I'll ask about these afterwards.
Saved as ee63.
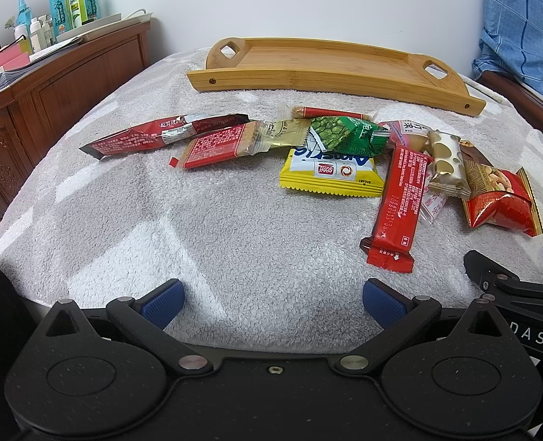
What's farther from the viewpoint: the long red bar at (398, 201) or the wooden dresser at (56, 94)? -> The wooden dresser.
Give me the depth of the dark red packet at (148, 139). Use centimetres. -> 20.9 cm.
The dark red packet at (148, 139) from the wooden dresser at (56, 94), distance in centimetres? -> 30.2 cm.
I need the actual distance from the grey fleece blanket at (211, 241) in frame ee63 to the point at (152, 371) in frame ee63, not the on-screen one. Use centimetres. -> 11.7 cm.
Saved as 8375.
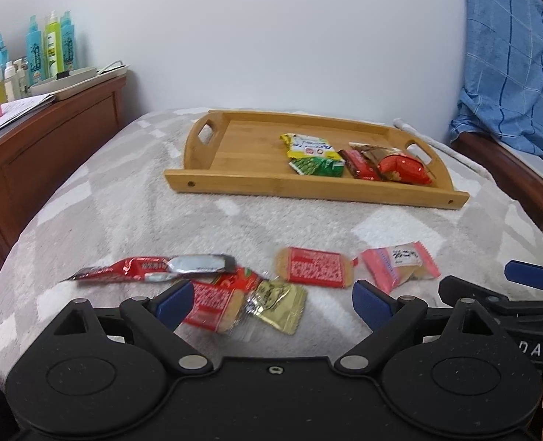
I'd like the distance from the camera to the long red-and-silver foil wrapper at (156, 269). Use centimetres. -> 19.9 cm.
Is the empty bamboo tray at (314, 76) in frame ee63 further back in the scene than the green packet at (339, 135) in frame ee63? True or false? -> True.
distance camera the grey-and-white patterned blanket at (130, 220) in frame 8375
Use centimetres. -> 26.4 cm.
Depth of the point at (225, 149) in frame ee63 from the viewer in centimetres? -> 18.7 cm.
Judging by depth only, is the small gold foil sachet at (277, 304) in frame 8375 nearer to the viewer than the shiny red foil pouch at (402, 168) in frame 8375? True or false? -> True.
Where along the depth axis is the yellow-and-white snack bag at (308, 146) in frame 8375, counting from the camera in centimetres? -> 36.6 cm.
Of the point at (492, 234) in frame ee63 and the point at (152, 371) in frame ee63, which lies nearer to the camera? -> The point at (152, 371) in frame ee63.
